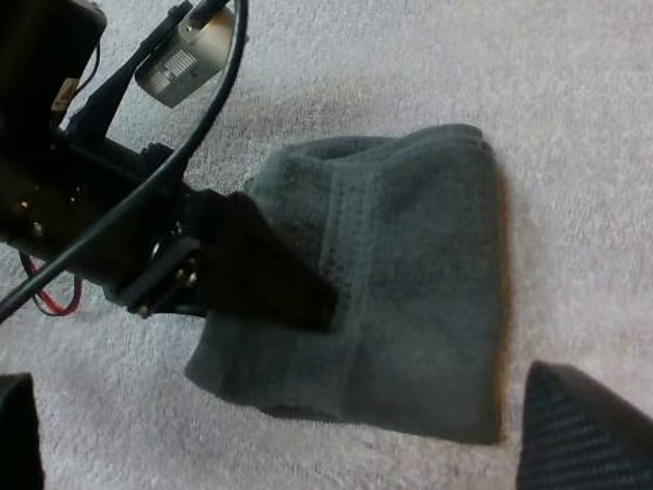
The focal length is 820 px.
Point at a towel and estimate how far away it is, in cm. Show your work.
Pixel: (395, 288)
Edges: (340, 422), (379, 137)
Size in the image = √((379 - 340)² + (422 - 137)²) = 288 px
Physical size ≈ 14.5 cm
Distance = focal length · physical size / size in the image = 820 · 14.5 / 288 = 41.3 cm
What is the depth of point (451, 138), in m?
0.404
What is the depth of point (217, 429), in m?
0.401
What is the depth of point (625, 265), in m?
0.357
